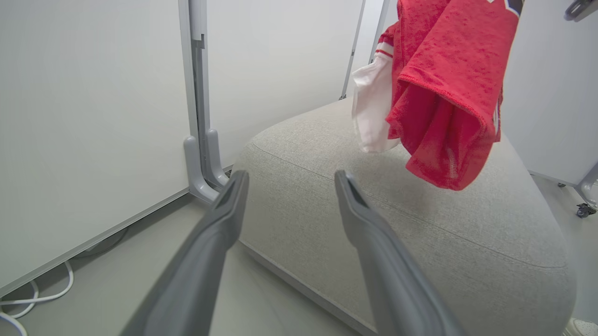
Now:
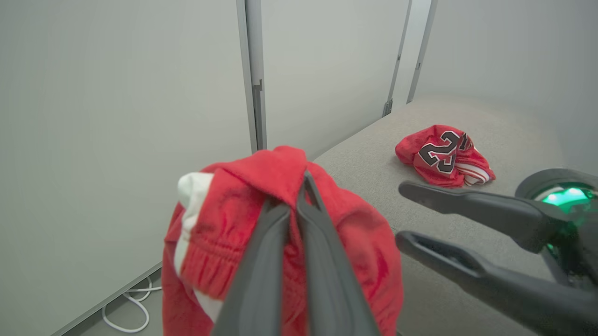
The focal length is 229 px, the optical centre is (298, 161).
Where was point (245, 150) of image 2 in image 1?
[181, 120]
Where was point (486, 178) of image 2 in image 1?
hidden
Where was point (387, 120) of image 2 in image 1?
[345, 100]
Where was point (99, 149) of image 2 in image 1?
out of view
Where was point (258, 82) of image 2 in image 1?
[199, 37]
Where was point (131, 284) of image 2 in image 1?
[5, 291]
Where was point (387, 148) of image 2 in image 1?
[347, 118]
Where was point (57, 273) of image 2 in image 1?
out of view
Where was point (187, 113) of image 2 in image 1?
[95, 52]
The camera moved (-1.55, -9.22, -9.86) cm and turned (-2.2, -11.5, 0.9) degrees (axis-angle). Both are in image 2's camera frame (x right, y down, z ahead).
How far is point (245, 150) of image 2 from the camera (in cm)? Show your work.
Same point in image 1: (181, 120)
Lens distortion: small
With the camera's turn undone = (181, 120) rotated by (2.2, 11.5, -0.9) degrees = (233, 116)
Disparity in y = 116 - 150 = -34 px
Pixels from centre = 116 - 161 = -45 px
Depth = (focal length × move down - pixels from centre × move ahead) / disparity = (229 × (-9.22) - (-45) × (-9.86)) / (-34) = (-2111.38 - 443.7) / (-34) = -2555.08 / (-34) = 75.1 cm
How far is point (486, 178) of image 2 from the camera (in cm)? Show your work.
Same point in image 1: hidden, so can't triangulate
Estimated depth ≈ 44.4 cm
